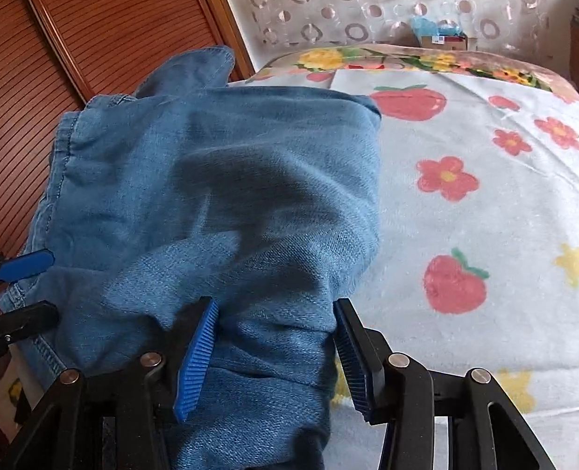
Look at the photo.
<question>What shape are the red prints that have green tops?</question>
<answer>Strawberry shaped</answer>
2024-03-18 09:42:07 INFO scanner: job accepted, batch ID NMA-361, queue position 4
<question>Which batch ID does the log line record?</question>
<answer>The batch ID is NMA-361.</answer>
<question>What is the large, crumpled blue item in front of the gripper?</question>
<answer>A piece of denim clothing</answer>
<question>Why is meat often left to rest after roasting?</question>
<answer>So it keeps its juices</answer>
<question>From where this photo was taken, how far away is the surface at (348, 4), in mm?</question>
<answer>1564mm</answer>
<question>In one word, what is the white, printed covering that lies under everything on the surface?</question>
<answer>Cloth</answer>
